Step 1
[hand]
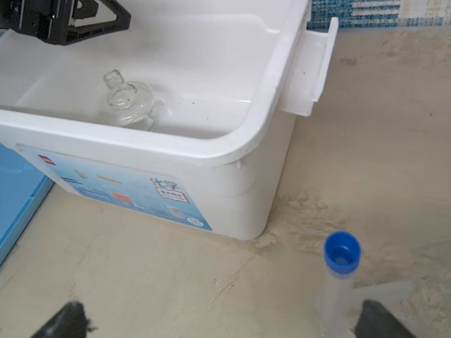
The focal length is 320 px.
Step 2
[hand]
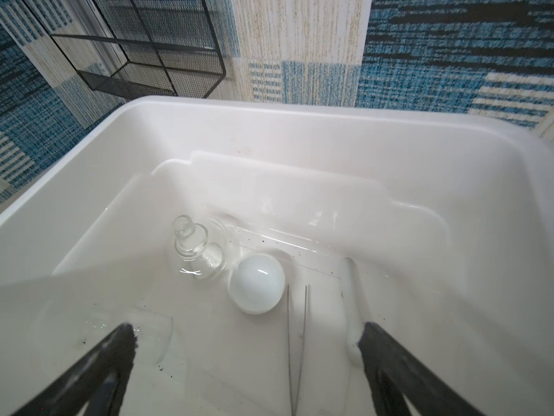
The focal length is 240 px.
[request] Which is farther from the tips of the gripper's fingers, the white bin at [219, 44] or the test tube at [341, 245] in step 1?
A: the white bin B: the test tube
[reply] A
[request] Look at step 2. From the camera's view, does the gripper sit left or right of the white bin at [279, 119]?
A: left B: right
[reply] A
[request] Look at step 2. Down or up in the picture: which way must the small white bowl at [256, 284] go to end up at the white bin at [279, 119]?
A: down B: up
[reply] B
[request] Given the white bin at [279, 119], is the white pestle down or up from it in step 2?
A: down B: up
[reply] A
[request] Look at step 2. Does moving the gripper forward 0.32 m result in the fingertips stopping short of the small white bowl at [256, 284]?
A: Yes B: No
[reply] B
